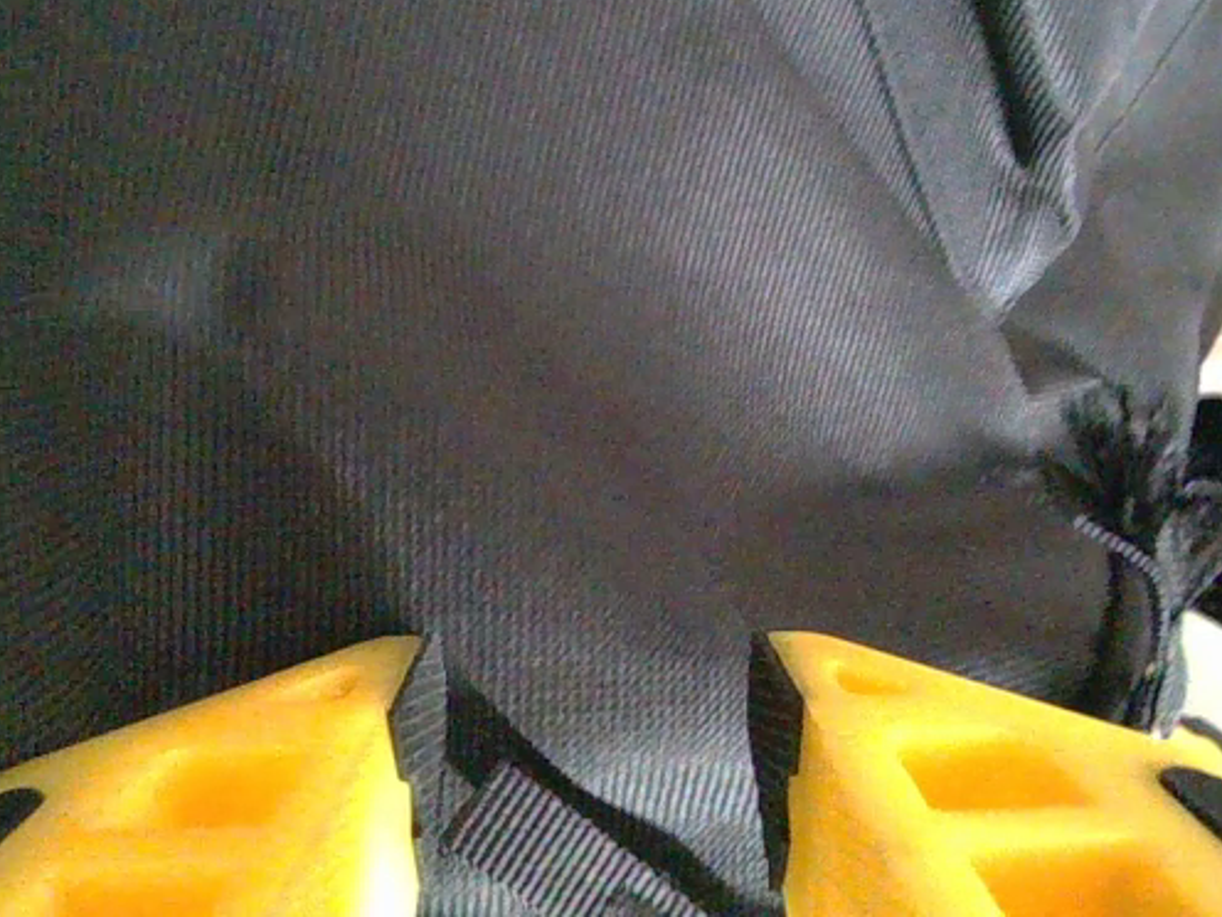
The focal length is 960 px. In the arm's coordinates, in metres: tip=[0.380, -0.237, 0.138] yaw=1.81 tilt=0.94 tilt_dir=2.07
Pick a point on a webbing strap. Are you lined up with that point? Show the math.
Webbing strap: pixel (523, 831)
Where the gripper would land if lowered straight down: (533, 649)
Gap right in the image ≈ -0.006 m
Gap up in the image ≈ -0.016 m
Image right, in the arm's axes = (cos(yaw), sin(yaw)) = (cos(1.81), sin(1.81)) = (-0.237, 0.972)
Image up, in the arm's axes = (-sin(yaw), cos(yaw)) = (-0.972, -0.237)
Move = gap right * image right + gap up * image up = -0.006 * (-0.237, 0.972) + (-0.016) * (-0.972, -0.237) = (0.017, -0.002) m
Target = tip + move = (0.380, -0.237) + (0.017, -0.002) = (0.397, -0.239) m
Distance to move = sqrt(0.017^2 + (-0.002)^2) = 0.017 m
Lined up (within 0.02 m)? 0.017 < 0.02, so yes
